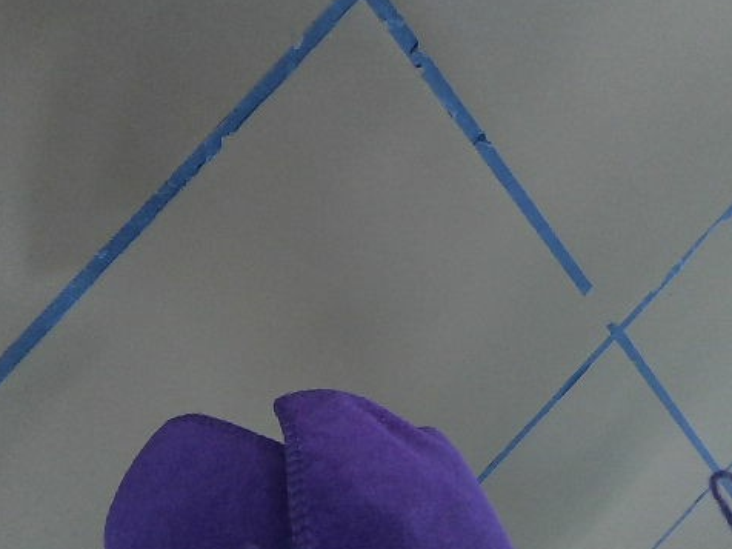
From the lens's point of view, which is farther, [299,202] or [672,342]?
[672,342]

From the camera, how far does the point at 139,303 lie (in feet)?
1.203

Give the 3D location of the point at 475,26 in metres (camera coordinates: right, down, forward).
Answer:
(0.060, -0.136, 0.391)

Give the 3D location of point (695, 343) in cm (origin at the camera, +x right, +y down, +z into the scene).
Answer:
(31.6, 6.6, 70.2)

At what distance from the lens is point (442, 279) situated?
475 millimetres

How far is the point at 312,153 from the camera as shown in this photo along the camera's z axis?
14.84 inches

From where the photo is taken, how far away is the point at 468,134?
426 mm

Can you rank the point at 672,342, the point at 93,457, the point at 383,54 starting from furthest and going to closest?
1. the point at 672,342
2. the point at 93,457
3. the point at 383,54

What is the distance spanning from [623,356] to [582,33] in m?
0.318

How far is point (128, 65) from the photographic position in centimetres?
30.6

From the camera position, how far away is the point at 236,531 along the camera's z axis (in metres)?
0.215

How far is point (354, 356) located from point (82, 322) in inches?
7.00

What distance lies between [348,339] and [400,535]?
253 mm

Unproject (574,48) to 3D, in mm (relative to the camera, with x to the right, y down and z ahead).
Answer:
(127, -138, 437)

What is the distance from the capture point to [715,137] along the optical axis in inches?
21.89

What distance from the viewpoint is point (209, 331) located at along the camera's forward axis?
399 millimetres

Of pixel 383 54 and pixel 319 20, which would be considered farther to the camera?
pixel 383 54

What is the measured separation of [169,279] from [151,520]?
16.4 cm

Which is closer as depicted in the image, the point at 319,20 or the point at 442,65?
the point at 319,20

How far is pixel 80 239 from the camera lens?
334 mm

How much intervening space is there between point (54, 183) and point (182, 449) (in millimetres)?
147

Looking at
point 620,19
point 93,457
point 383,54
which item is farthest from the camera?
point 620,19

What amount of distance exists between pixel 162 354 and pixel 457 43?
0.235 meters
